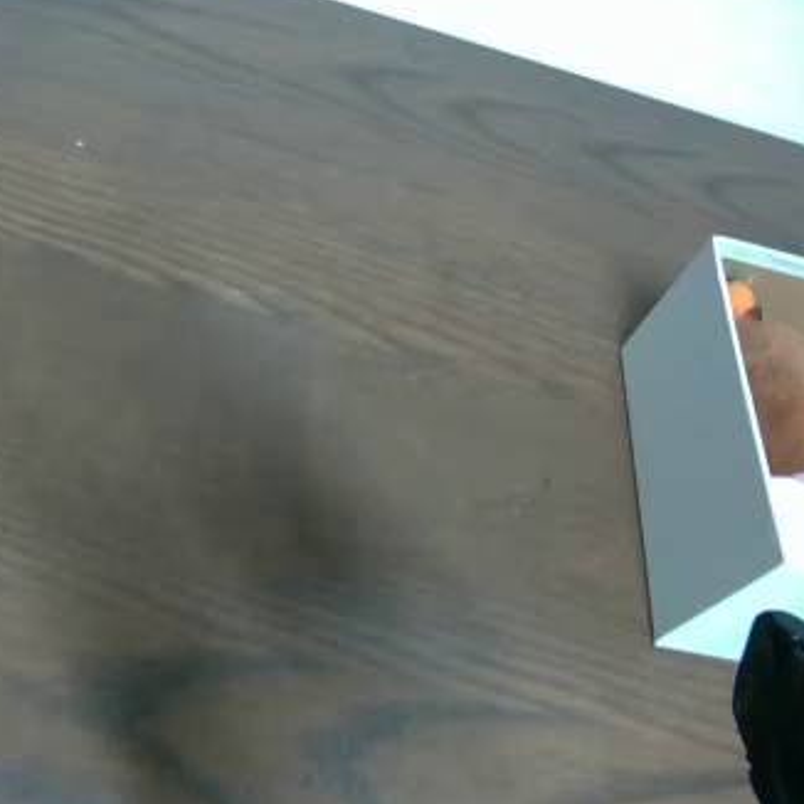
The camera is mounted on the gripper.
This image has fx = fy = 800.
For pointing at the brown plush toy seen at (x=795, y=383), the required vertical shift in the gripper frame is down.
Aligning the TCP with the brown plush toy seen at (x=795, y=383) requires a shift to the right.
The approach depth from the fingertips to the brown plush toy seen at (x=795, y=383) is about 0.264 m.
